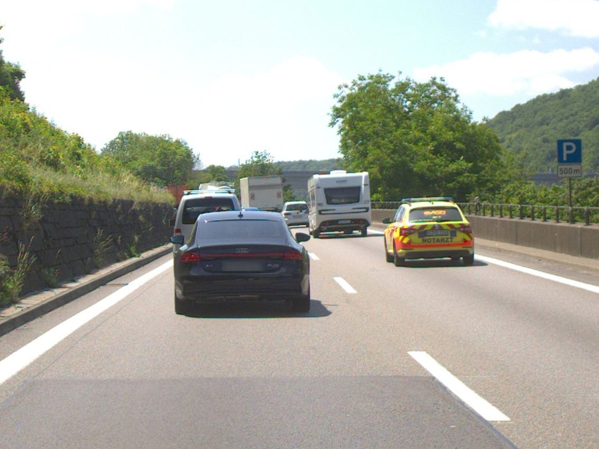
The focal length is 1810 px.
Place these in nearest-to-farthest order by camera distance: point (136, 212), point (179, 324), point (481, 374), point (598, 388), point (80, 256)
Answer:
point (598, 388), point (481, 374), point (179, 324), point (80, 256), point (136, 212)

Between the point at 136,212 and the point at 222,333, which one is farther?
the point at 136,212

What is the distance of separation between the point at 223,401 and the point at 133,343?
606cm

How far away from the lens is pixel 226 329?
72.1 ft

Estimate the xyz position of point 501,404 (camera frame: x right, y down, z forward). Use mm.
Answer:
(1539, 1366, 13934)

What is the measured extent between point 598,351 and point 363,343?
266 cm

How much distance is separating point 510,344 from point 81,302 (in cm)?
1026

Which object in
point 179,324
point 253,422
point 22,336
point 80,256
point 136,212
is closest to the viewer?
point 253,422

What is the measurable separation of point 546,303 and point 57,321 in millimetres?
7559

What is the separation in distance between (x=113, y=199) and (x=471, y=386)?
30613mm

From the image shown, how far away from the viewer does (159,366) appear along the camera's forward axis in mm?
17188

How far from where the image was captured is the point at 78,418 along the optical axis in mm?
13156

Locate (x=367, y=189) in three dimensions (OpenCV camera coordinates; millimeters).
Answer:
(2738, -1385, 73490)

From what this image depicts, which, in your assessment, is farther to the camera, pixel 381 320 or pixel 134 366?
pixel 381 320

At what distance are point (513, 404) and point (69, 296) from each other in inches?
578

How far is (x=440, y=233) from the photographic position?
40199 mm

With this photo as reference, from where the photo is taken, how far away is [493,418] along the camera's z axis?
43.0ft

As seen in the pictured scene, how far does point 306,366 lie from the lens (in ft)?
56.1

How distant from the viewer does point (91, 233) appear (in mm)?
38059

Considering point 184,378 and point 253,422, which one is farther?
point 184,378

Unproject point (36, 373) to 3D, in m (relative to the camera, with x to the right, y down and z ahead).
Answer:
(-2.40, 1.35, 16.49)

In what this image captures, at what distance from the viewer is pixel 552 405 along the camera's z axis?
14.0 meters

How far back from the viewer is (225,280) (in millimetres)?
23720
